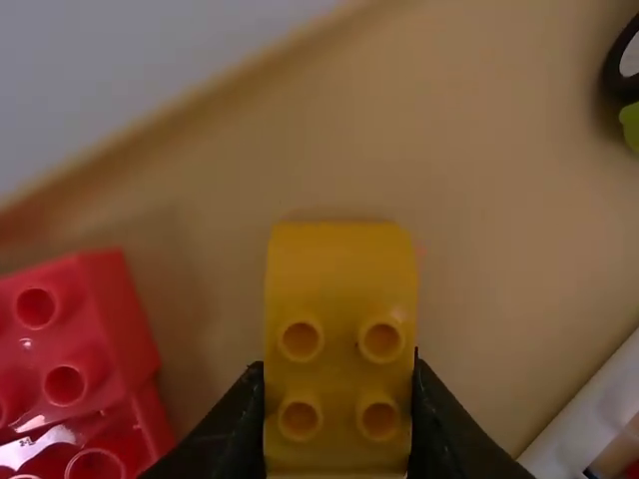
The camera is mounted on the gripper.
Query: What's the as-the-crow-flies distance from point <335, 90> to the yellow block at <339, 285>?
Result: 53 mm
Query: If you stretched a string from point <236, 367> straight to point <154, 52>, how long would it be?
Result: 85 mm
Query: In terms of distance to the camera, which is greater: point <120, 352> or point <449, 431>?
Result: point <120, 352>
Query: How far apart are point <349, 444> and point <449, 431> in real space, point to point?
Result: 27 mm
Query: does the camera sit more than 200 mm from the yellow block at <339, 285>
Answer yes or no.
Result: no
Query: Which is closer to where the photo was taken from, point <364, 453> or point <335, 90>?
Result: point <364, 453>
